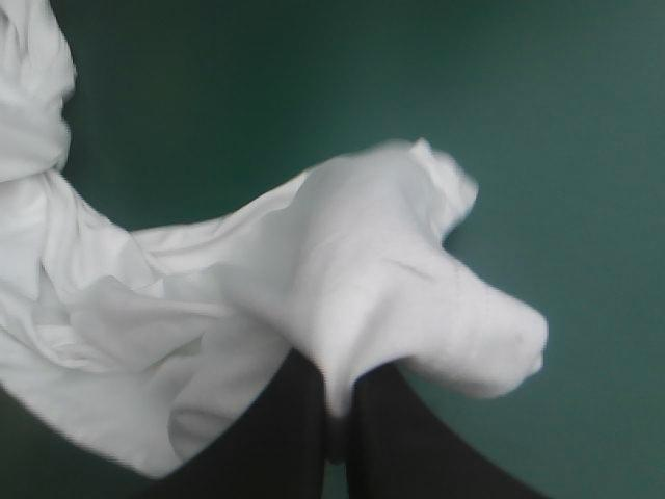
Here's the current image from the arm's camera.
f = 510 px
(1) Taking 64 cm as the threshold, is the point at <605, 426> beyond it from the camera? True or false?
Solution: false
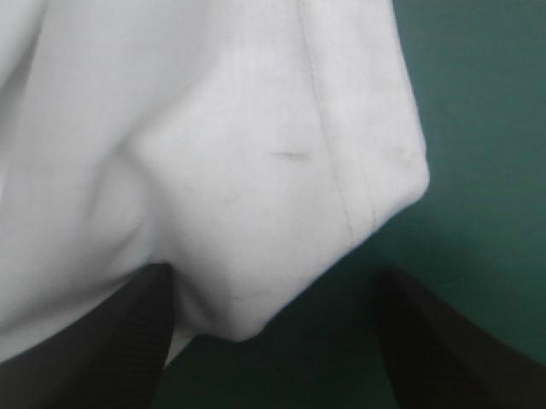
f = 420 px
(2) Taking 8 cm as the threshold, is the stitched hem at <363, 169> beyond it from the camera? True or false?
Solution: true
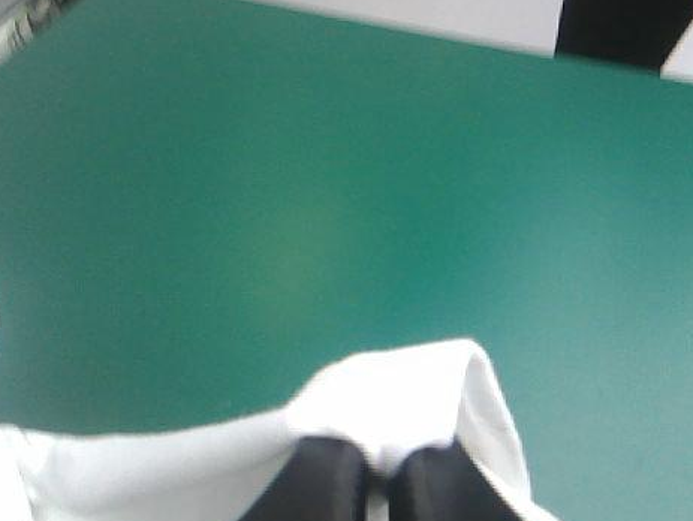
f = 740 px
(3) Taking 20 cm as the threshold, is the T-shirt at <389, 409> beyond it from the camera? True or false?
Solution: false
